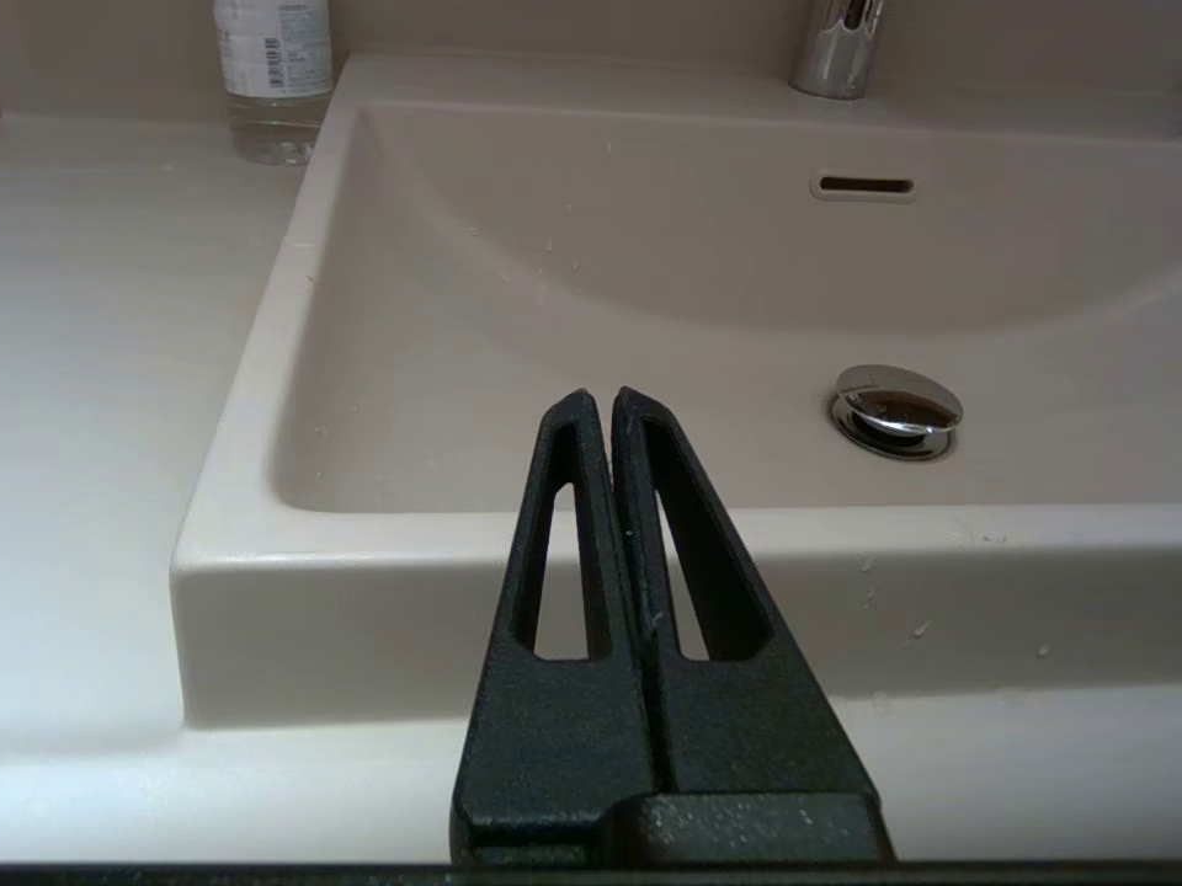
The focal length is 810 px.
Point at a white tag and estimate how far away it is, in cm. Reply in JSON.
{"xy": [282, 47], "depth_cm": 46.2}
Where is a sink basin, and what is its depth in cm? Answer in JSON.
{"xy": [698, 238], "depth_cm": 48.5}
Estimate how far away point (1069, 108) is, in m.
0.542
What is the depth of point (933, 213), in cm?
49.3
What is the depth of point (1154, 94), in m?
0.585
